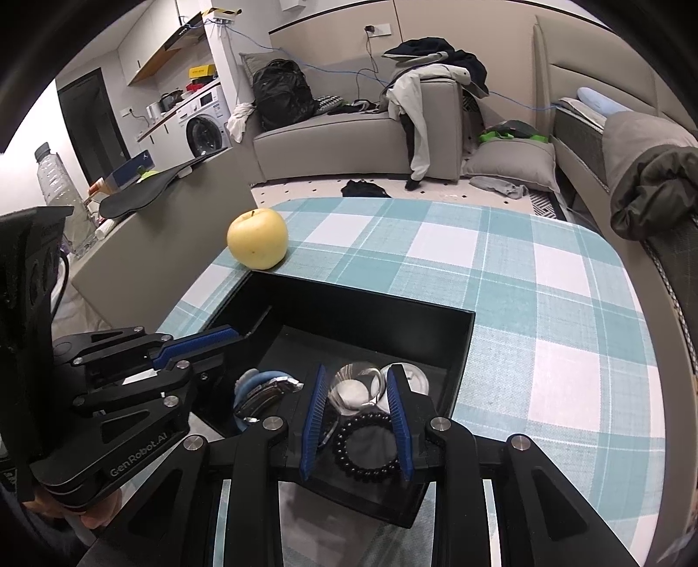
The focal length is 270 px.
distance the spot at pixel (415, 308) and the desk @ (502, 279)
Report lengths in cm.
14.7 cm
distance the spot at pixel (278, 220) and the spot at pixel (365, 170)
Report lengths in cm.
110.8 cm
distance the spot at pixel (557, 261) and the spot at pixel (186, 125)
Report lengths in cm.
245.1 cm
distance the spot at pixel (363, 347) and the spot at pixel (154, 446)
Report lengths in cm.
17.0 cm
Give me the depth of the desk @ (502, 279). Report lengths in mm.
245 mm
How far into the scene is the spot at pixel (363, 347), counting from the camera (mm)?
217 mm
